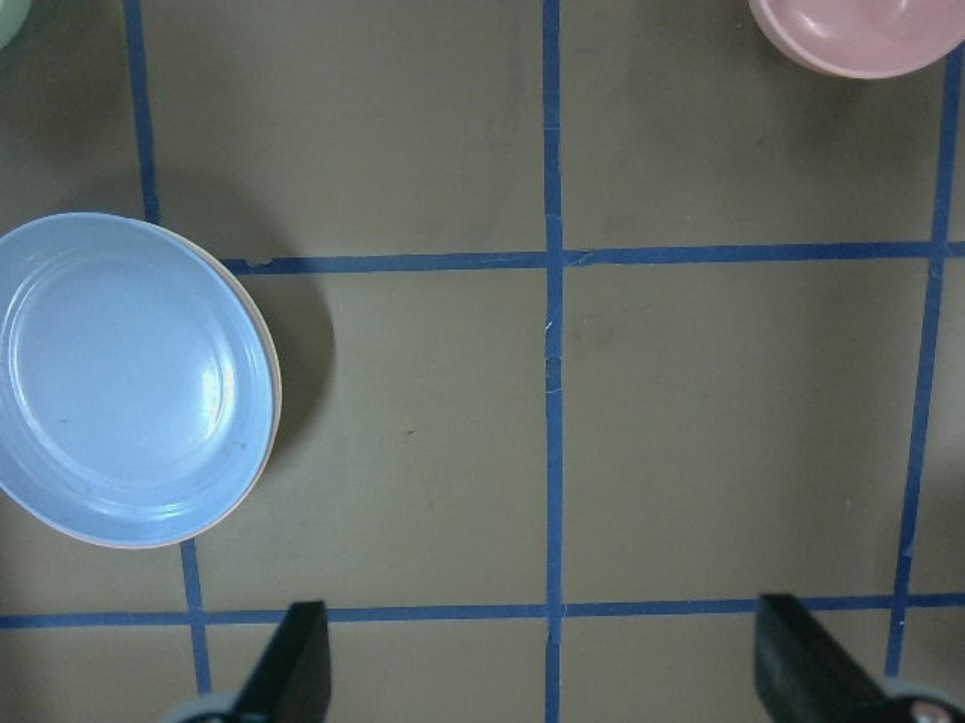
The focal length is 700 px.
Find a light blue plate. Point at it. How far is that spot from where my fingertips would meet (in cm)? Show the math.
Where the fingertips would meet: pixel (537, 613), depth: about 16.0 cm
Light blue plate: pixel (139, 369), depth: about 44.0 cm
Forward = object depth - fingertip depth = 44.0 - 16.0 = 28.0 cm
Right of the fingertips: about -22.9 cm
Down from the fingertips: about -5.2 cm
Total distance = sqrt(forward^2 + right^2 + down^2) = sqrt(28.0^2 + (-22.9)^2 + (-5.2)^2) = 36.5 cm
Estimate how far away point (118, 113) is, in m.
0.418
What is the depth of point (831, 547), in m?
0.470
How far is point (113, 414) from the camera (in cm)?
44.6
